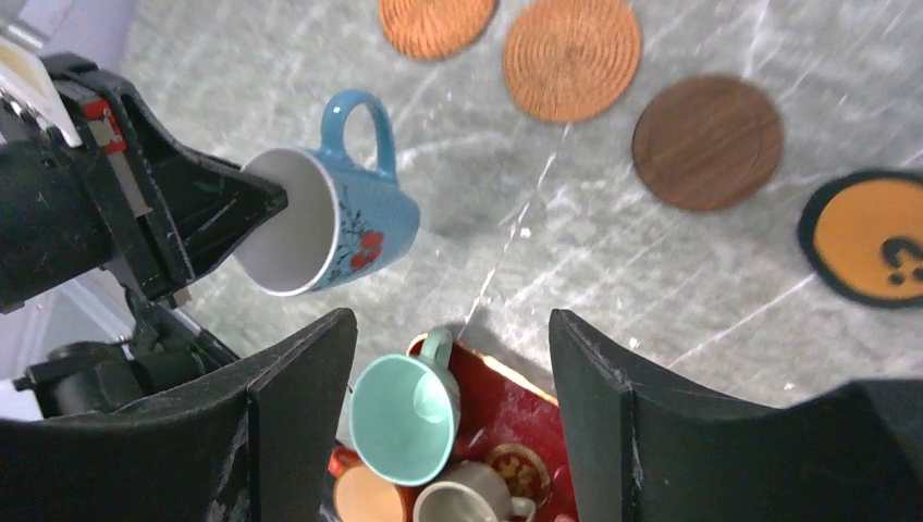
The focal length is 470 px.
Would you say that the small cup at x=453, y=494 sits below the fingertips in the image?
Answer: Yes.
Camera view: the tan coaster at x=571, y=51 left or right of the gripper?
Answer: The tan coaster at x=571, y=51? right.
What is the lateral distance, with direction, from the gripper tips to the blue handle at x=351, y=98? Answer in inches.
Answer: Estimate: 2.3 inches left.
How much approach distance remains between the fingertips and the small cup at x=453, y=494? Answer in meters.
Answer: Around 0.013 meters to go.
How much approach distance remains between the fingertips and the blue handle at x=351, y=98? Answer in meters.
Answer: Approx. 0.145 meters.
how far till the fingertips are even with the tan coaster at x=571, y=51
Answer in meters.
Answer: Roughly 0.251 meters.
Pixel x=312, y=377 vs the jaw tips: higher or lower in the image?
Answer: In the image, pixel x=312, y=377 appears lower than the jaw tips.
